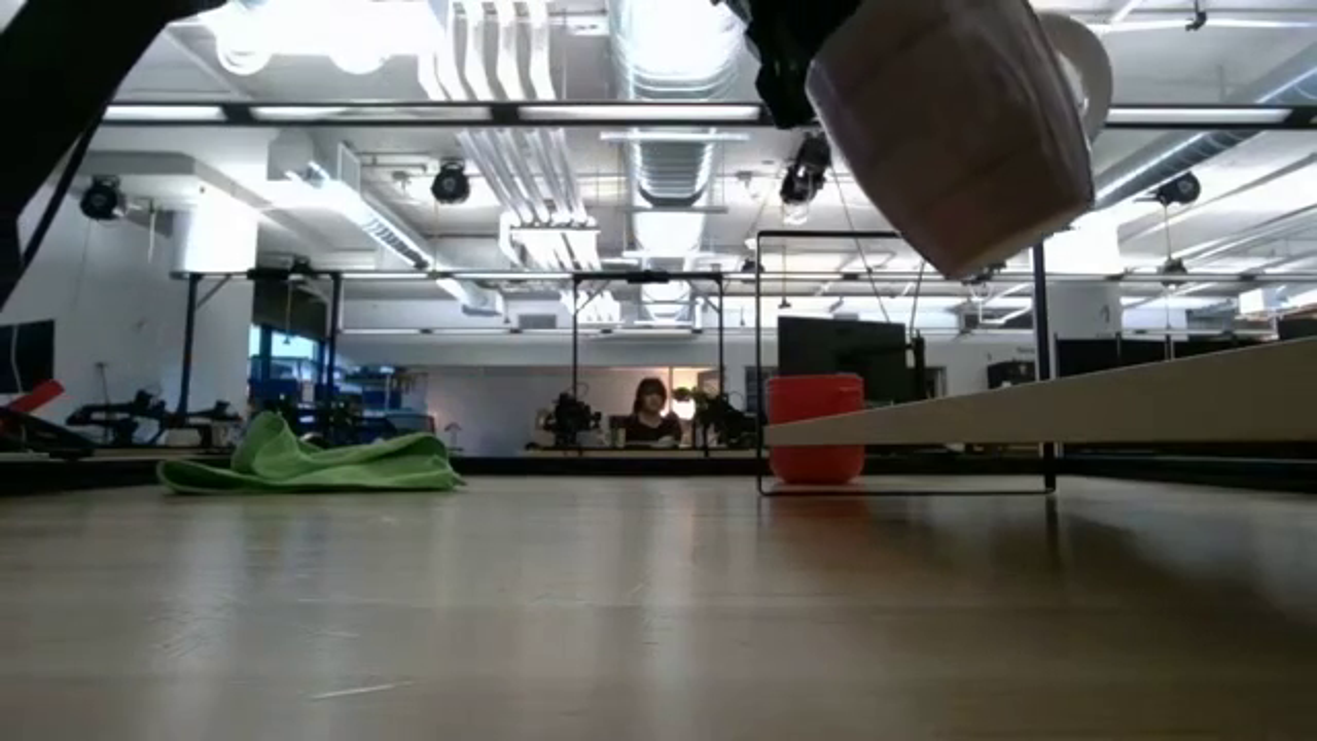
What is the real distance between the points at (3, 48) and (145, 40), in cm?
6.5
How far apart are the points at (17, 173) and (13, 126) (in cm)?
2.9
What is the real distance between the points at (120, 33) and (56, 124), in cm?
6.3
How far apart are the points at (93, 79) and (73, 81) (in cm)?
1.0
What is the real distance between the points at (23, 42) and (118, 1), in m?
0.05
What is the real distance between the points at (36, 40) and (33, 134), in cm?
5.0
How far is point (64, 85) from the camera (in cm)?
37.5
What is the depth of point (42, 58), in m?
0.36
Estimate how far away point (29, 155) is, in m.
0.38
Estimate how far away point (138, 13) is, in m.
0.38
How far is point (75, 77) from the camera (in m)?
0.38
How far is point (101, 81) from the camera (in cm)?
39.0
